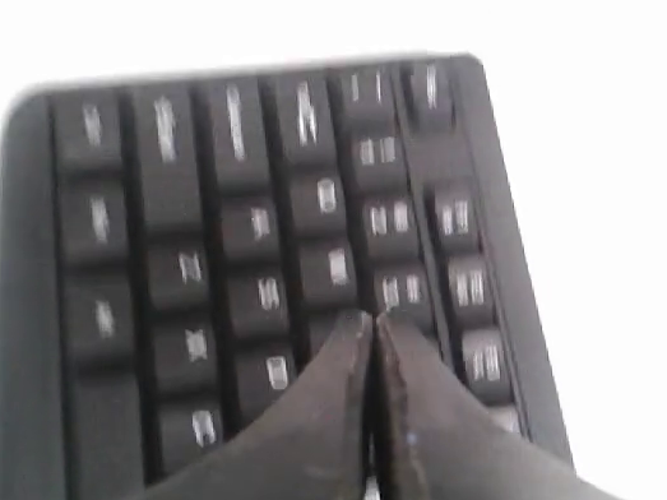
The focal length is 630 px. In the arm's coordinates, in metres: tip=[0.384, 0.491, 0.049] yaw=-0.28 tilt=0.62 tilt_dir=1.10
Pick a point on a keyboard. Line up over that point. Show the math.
Keyboard: pixel (188, 213)
Spot straight below the gripper: (334, 384)
Offset right in the picture ≈ -0.043 m
Offset up in the picture ≈ 0.043 m
Picture right, in the arm's axes = (cos(yaw), sin(yaw)) = (cos(-0.28), sin(-0.28)) = (0.961, -0.276)
Picture up, in the arm's axes = (-sin(yaw), cos(yaw)) = (0.276, 0.961)
Move = offset right · picture right + offset up · picture up = -0.043 · (0.961, -0.276) + 0.043 · (0.276, 0.961) = (-0.029, 0.053) m
Target = tip + move = (0.384, 0.491) + (-0.029, 0.053) = (0.355, 0.544) m
Length of the move = √((-0.029)² + 0.053²) = 0.060 m
Lined up before moving (within 0.02 m)? 0.060 ≥ 0.02, so no
